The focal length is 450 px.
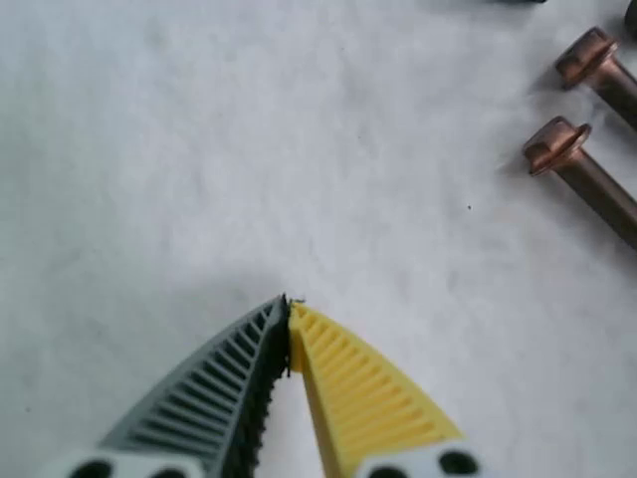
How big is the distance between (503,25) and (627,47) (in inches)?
1.49

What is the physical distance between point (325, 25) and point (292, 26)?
1.0 cm

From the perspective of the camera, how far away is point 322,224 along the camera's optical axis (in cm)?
13.2

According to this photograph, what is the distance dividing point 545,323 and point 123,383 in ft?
0.40

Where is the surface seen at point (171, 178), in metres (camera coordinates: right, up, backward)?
(-0.041, 0.017, -0.134)

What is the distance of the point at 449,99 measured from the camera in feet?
0.44

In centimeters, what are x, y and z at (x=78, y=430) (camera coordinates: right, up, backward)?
(-6.6, -5.6, -12.9)

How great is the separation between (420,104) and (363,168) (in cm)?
2.6

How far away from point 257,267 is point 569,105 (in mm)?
103

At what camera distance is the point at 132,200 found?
5.27 inches

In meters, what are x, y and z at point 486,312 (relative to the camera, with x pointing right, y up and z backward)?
(0.050, -0.022, -0.129)

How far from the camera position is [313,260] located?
13.1 centimetres

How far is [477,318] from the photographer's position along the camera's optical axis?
0.425 feet

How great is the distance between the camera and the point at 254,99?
0.14 meters

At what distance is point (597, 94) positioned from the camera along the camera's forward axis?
0.13m

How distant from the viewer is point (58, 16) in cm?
13.8

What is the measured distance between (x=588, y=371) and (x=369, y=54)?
0.364 feet

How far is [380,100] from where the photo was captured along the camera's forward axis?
13.4 cm
